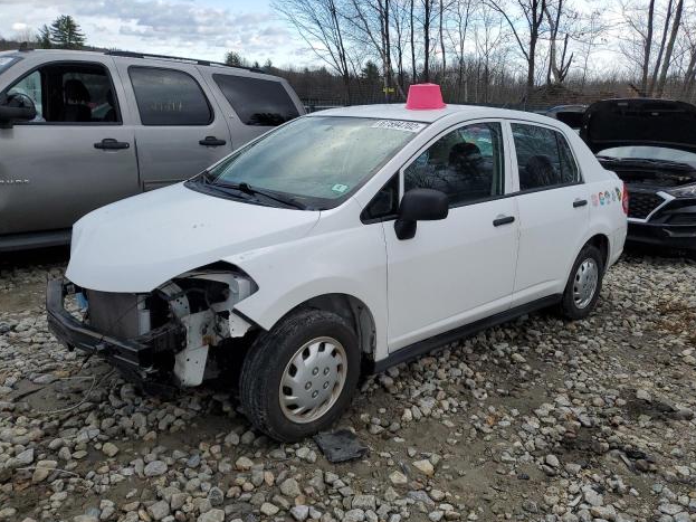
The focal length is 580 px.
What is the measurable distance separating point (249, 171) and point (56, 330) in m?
1.46

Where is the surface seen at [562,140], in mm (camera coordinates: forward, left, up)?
(4582, -1685, 947)

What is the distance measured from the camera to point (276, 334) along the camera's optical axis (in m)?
2.79

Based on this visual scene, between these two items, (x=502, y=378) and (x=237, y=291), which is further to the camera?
(x=502, y=378)

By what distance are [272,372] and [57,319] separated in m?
1.20

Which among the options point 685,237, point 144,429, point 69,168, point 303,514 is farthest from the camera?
point 685,237

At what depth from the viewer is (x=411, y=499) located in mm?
2730

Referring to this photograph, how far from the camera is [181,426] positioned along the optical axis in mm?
3182

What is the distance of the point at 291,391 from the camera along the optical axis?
2.92m

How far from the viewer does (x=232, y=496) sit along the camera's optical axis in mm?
2674

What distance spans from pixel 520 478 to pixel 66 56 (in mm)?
5219

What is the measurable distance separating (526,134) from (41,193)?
13.6ft

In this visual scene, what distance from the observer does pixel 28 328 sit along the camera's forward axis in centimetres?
439

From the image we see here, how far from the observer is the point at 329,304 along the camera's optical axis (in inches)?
124

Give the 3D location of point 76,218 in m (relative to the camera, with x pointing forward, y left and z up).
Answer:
(5.47, 2.54, 0.40)

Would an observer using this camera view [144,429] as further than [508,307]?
No

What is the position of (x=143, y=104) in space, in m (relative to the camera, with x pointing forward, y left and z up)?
(5.80, 2.03, 1.55)

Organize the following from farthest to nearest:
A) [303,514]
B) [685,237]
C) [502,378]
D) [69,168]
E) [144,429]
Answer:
[685,237] > [69,168] > [502,378] > [144,429] > [303,514]

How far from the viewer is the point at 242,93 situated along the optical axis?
6657mm

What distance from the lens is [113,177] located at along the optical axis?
18.3 ft

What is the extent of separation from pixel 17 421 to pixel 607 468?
10.3 ft

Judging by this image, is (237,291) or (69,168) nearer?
(237,291)

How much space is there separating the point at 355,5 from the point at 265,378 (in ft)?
68.3
